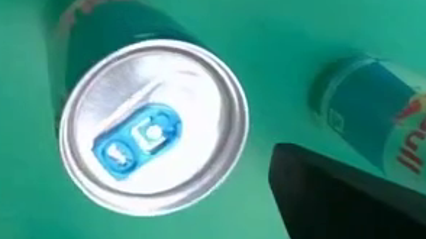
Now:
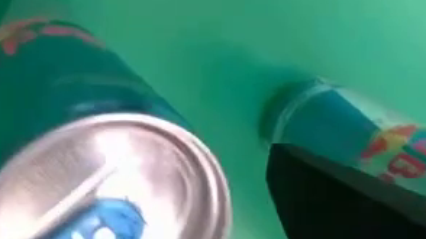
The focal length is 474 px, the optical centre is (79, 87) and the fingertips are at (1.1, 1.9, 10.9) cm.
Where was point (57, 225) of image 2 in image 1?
[120, 121]
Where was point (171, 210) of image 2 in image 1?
[204, 115]
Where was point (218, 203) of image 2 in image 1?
[239, 114]
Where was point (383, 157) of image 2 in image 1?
[416, 117]
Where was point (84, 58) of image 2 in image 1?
[143, 12]
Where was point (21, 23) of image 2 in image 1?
out of view
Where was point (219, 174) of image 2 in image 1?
[240, 92]
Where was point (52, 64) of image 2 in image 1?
[119, 17]
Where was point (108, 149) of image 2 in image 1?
[157, 67]
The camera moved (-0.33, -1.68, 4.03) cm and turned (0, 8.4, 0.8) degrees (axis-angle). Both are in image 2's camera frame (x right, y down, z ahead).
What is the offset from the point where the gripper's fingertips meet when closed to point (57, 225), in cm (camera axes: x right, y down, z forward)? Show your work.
Same point in image 1: (120, 121)
Lens distortion: small
With the camera's turn undone = (120, 121) rotated by (0, -8.4, -0.8) degrees = (51, 121)
Parallax in y = 121 - 225 = -104 px
Pixels from centre = 121 - 87 = 34 px
Depth = (focal length * move down - pixels from centre * move ahead) / parallax = (474 * (-1.68) - 34 * 4.03) / (-104) = (-796.32 - 137.02) / (-104) = -933.34 / (-104) = 9.0 cm
Right of the camera = (x - centre x) * depth / focal length = (57 - 79) * 9.0 / 474 = -0.4 cm
Down from the camera = (y - centre y) * depth / focal length = (225 - 87) * 9.0 / 474 = 2.6 cm
From the fingertips = (right, down, depth) - fingertips = (-0.4, 2.6, 9.0) - (1.1, 1.9, 10.9) = (-1.5, 0.7, -1.9) cm
Would closing now pinch that exact spot? yes
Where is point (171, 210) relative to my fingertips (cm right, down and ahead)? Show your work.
Same point in image 1: (204, 115)
Lens distortion: small
With the camera's turn undone = (204, 115) rotated by (0, -8.4, -0.8) degrees = (132, 113)
Parallax in y = 113 - 210 = -97 px
Pixels from centre = 113 - 87 = 26 px
Depth = (focal length * move down - pixels from centre * move ahead) / parallax = (474 * (-1.68) - 26 * 4.03) / (-97) = (-796.32 - 104.78) / (-97) = -901.1 / (-97) = 9.3 cm
Right of the camera = (x - centre x) * depth / focal length = (171 - 79) * 9.3 / 474 = 1.8 cm
Down from the camera = (y - centre y) * depth / focal length = (210 - 87) * 9.3 / 474 = 2.4 cm
From the fingertips = (right, down, depth) - fingertips = (1.8, 2.4, 9.3) - (1.1, 1.9, 10.9) = (0.7, 0.5, -1.6) cm
Would closing now pinch that exact spot? yes
